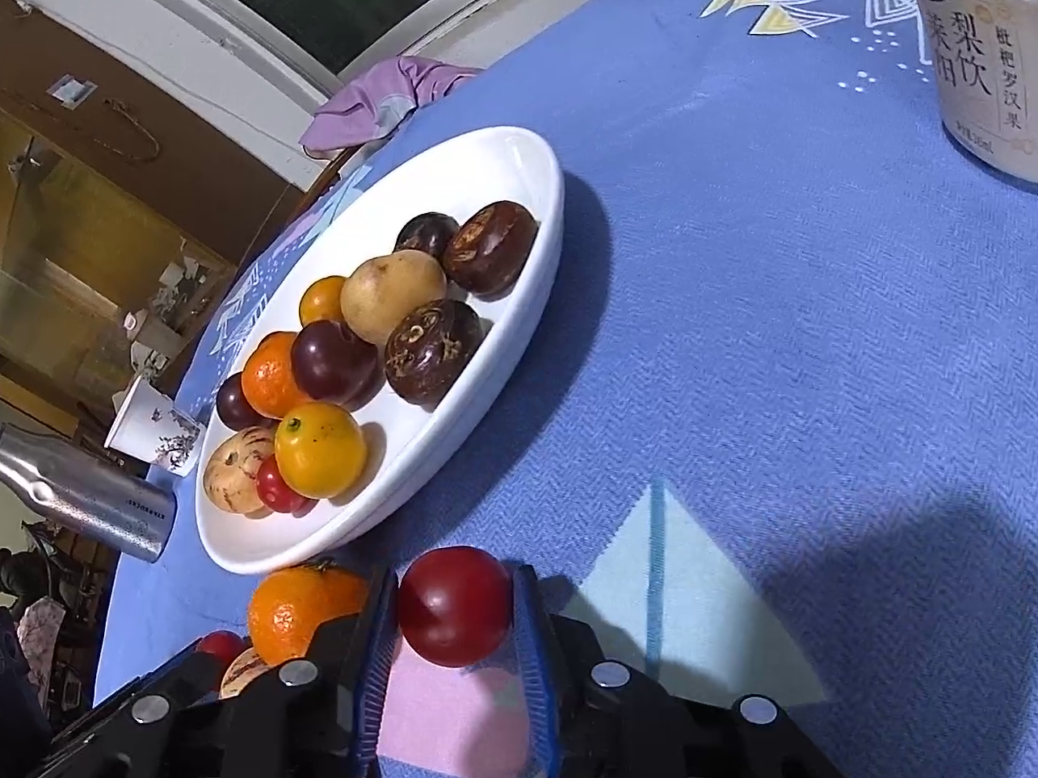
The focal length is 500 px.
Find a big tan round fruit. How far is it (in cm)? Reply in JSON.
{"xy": [401, 282], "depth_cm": 18.5}
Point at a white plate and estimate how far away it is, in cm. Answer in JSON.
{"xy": [477, 169], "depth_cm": 22.9}
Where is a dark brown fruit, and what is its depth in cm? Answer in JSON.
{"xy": [482, 260], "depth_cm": 17.6}
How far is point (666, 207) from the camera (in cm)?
16.2
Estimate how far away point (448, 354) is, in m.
0.164
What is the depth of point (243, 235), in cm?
111.9
